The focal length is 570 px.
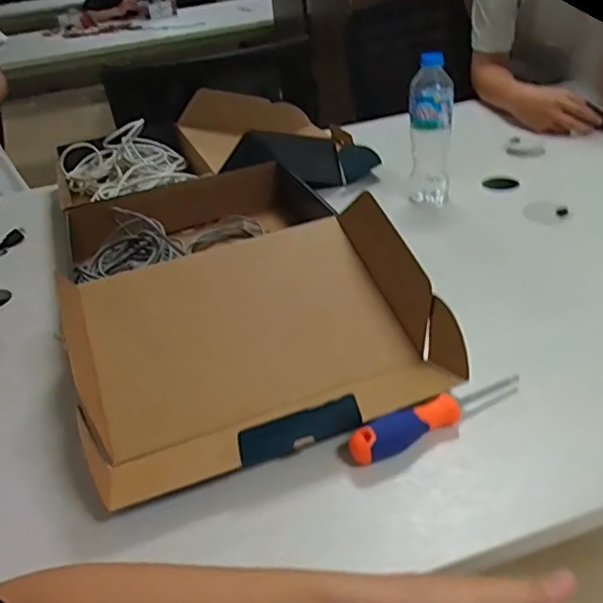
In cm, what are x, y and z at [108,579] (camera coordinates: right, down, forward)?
(-11.6, 16.8, 34.4)

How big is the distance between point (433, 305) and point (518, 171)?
531 mm

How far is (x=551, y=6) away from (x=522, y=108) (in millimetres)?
310

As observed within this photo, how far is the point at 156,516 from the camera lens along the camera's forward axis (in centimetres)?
47.8

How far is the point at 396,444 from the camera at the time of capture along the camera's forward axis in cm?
50.2

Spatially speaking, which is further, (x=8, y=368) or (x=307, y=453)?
(x=8, y=368)

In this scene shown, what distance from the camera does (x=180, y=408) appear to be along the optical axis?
0.575m

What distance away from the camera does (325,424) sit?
50.1 cm

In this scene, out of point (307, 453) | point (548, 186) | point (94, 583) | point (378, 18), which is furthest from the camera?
point (378, 18)

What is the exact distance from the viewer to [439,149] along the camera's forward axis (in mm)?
899

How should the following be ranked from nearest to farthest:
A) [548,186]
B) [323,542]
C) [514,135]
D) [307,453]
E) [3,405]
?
[323,542] → [307,453] → [3,405] → [548,186] → [514,135]

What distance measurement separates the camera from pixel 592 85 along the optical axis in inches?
56.89

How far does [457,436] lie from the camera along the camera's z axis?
51.6 centimetres

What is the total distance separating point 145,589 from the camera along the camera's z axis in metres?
0.339

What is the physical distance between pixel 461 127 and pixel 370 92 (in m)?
0.664

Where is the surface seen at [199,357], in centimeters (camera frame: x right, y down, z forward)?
(-10.9, 6.0, 61.4)

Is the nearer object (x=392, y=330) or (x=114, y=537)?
(x=114, y=537)

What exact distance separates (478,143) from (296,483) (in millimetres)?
828

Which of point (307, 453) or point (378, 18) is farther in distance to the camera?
point (378, 18)

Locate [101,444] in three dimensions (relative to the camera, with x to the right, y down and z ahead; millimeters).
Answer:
(-180, 129, 515)

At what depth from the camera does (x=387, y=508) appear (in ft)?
1.521

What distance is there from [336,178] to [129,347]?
0.546 m

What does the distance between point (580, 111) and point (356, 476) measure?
0.926m
